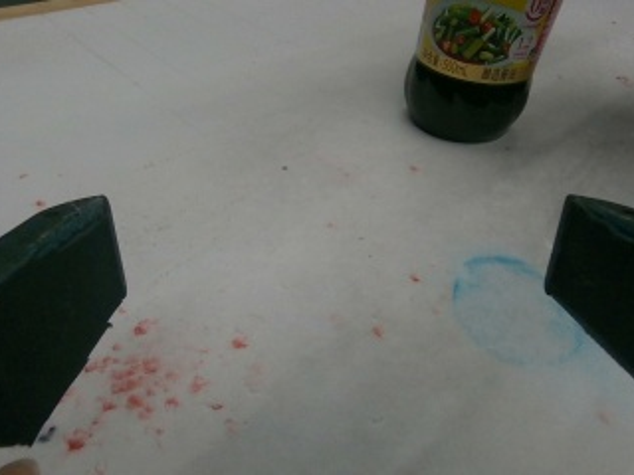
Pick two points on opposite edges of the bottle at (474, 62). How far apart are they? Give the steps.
True size ~ 5.9 cm
Edges: (416, 46), (532, 78)
Apparent size = sqrt((532 - 416)**2 + (78 - 46)**2) = 120 px
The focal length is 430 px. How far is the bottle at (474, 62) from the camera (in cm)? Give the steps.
Distance from the camera = focal length * true size / apparent size = 430 * 5.9 / 120 = 21.1 cm
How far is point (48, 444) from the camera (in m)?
0.117
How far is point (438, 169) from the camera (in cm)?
21.6
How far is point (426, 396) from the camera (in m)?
0.132
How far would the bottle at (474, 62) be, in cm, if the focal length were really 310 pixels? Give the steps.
Distance from the camera = focal length * true size / apparent size = 310 * 5.9 / 120 = 15.2 cm
